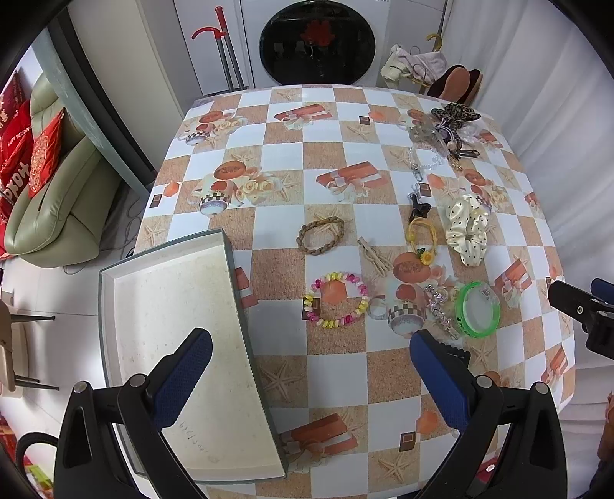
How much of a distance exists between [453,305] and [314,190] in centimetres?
24.7

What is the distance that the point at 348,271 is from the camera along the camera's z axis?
11.13 inches

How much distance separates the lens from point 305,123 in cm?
37.6

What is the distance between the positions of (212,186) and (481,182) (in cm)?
47.1

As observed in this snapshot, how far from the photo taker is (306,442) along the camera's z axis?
212 mm

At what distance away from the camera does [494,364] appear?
233mm

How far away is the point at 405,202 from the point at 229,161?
282 millimetres

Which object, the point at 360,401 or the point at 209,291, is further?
the point at 209,291

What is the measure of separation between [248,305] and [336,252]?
124mm

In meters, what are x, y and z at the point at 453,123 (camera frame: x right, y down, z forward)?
(0.294, -0.286, 0.359)

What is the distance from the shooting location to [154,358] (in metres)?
0.235

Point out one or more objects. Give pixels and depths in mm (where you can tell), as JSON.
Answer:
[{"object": "pastel bead bracelet", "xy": [337, 298]}, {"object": "braided brown bracelet", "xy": [320, 234]}, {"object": "washing machine", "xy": [317, 38]}, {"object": "green sofa", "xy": [57, 214]}, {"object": "shallow white box", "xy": [166, 304], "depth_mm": 262}]

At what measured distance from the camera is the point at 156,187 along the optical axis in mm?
334

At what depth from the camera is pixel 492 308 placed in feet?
0.854

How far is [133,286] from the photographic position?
27.0cm

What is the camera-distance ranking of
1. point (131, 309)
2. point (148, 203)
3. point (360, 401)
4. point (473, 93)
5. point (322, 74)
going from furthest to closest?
point (322, 74)
point (473, 93)
point (148, 203)
point (131, 309)
point (360, 401)

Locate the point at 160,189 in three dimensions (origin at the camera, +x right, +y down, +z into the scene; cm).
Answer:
(-25.3, -12.5, 33.2)

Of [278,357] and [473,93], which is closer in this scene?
[278,357]
